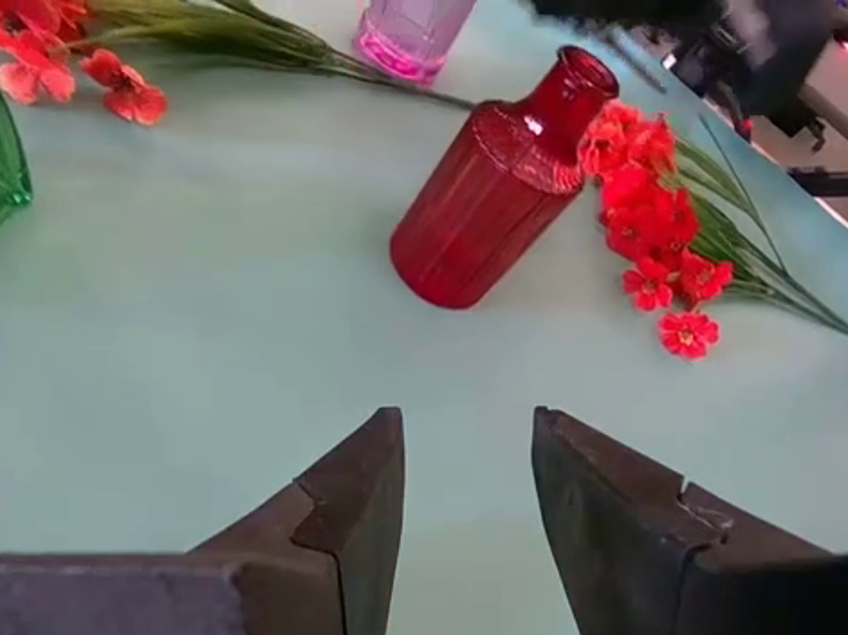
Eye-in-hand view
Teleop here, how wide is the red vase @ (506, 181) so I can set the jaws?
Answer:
Around 5.5 cm.
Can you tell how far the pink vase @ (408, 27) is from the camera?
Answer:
Around 37.6 cm.
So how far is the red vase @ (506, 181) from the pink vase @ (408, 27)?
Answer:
Around 19.6 cm.
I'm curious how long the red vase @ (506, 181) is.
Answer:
Around 12.9 cm.
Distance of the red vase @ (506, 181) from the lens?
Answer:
Around 24.0 cm.
